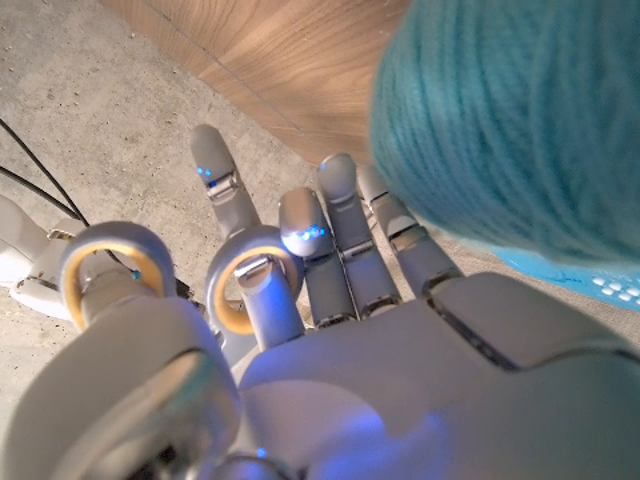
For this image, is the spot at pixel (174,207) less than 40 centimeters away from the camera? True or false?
False.
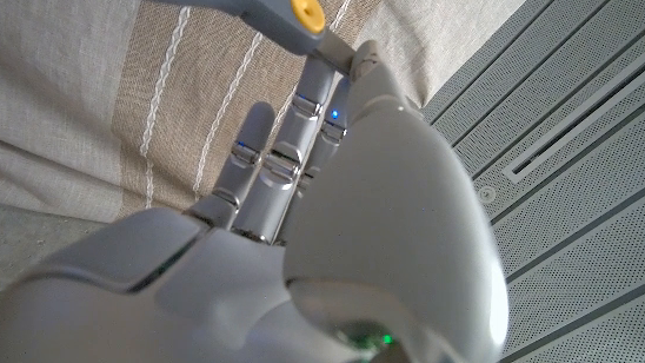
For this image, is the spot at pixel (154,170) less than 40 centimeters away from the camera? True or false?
False.
